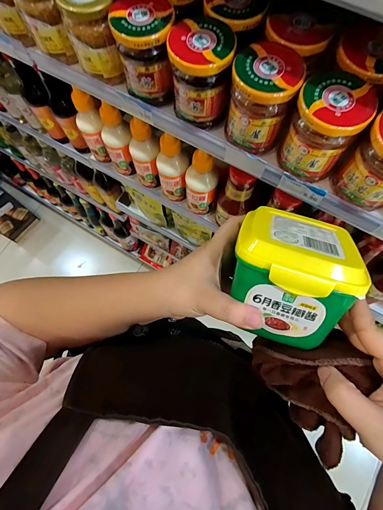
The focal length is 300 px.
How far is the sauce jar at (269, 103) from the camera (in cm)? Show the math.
Opposite edges: (281, 44), (233, 145)
True span ~ 11.6 cm
Span in the image = sqrt((281 - 233)**2 + (145 - 44)**2) = 112 px
Distance = focal length * true span / span in the image = 300 * 11.6 / 112 = 31.1 cm
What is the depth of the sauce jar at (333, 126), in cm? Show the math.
Opposite edges: (354, 75), (297, 178)
True span ~ 11.6 cm
Span in the image = sqrt((354 - 297)**2 + (178 - 75)**2) = 118 px
Distance = focal length * true span / span in the image = 300 * 11.6 / 118 = 29.5 cm
